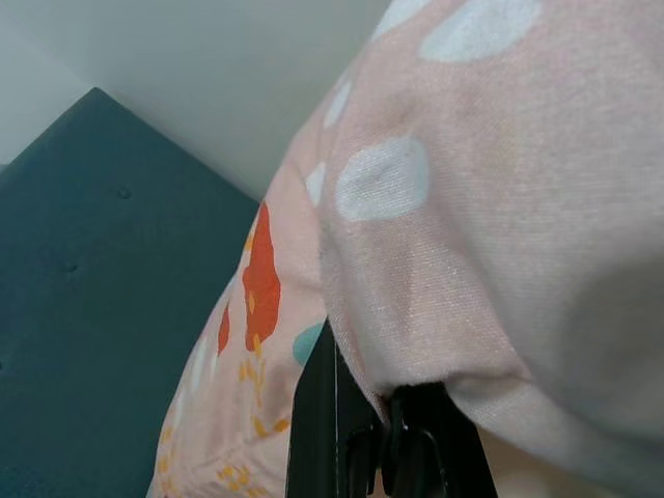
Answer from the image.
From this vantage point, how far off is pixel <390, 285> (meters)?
About 0.067 m.

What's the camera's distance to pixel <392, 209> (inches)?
The camera is 2.7 in from pixel <392, 209>.

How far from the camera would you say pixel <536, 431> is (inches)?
Estimated at 2.6 in.

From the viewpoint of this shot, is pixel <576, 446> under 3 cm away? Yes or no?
no

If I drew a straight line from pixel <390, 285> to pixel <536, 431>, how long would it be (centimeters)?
Roughly 3.2 cm in a straight line.

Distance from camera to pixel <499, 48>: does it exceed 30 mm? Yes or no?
yes

